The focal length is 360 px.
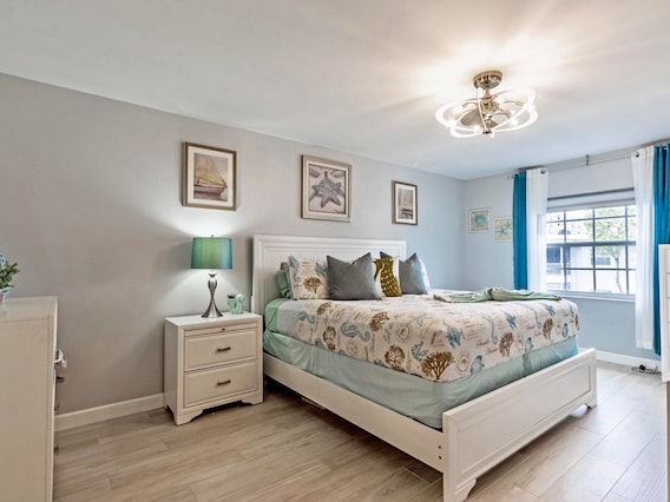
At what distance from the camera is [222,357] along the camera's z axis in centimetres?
272

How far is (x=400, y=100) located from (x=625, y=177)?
2.93 m

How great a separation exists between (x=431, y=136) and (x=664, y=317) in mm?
2747

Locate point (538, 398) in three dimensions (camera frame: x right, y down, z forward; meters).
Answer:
(1.24, 0.90, 2.16)

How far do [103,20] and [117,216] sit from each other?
133cm

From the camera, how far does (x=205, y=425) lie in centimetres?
251

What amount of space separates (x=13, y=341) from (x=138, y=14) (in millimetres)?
1563

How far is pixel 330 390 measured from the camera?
2385 mm

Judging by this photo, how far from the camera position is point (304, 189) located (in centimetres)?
368

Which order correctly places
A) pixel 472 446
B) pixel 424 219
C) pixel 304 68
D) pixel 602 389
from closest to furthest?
pixel 472 446 → pixel 304 68 → pixel 602 389 → pixel 424 219

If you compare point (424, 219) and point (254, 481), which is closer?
point (254, 481)

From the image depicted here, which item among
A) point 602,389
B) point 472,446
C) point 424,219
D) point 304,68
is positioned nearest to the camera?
point 472,446

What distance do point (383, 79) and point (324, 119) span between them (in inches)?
32.2

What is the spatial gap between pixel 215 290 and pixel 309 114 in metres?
1.68

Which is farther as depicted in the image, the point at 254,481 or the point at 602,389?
the point at 602,389

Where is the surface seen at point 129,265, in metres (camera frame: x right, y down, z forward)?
(-1.55, 0.11, 2.72)

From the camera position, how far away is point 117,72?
2.30 m

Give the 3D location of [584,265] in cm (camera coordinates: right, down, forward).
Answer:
(303, 18, 429)

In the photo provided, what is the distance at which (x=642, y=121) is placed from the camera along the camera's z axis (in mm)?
3078

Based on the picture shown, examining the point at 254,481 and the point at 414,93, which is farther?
the point at 414,93

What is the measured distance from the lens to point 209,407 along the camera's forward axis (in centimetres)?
265

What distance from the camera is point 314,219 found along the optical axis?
3.78m

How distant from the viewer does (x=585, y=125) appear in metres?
3.16
